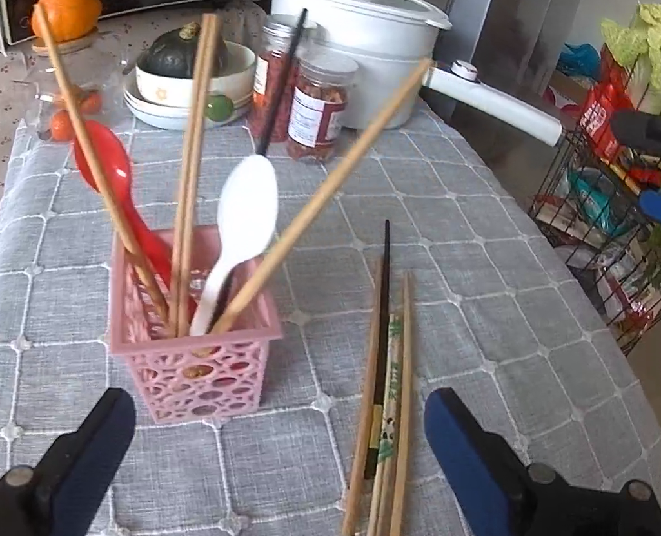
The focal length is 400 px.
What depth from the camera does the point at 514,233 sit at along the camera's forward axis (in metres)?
0.434

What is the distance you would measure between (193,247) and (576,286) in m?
0.412

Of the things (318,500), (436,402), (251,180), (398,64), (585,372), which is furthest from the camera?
(398,64)

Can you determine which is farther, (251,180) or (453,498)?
(453,498)

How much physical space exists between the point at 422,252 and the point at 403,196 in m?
0.083

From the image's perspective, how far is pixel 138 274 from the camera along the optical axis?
0.196m

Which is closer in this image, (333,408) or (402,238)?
(333,408)

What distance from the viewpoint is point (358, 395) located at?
26.4cm

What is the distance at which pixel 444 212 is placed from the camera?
16.86 inches

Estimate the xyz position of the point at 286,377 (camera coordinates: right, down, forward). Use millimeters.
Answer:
(-29, 74, 263)

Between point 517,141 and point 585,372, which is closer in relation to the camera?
point 585,372

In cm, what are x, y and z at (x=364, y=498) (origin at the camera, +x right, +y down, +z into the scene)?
(2.5, 14.1, 21.5)

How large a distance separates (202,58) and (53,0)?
29.4cm

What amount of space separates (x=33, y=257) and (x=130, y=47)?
1.349ft

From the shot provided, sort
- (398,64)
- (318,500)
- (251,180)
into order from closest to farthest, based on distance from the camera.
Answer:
(251,180) < (318,500) < (398,64)

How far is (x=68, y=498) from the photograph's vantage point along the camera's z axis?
0.056 m

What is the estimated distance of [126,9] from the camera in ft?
1.394

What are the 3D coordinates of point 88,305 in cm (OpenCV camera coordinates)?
(-18.2, 2.7, 25.9)

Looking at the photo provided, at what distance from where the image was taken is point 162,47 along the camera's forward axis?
1.252 feet

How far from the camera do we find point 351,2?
356mm

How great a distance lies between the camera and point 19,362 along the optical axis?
0.700 feet

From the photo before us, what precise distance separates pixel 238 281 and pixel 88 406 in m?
0.134

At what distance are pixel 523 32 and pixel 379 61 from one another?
56.5 cm
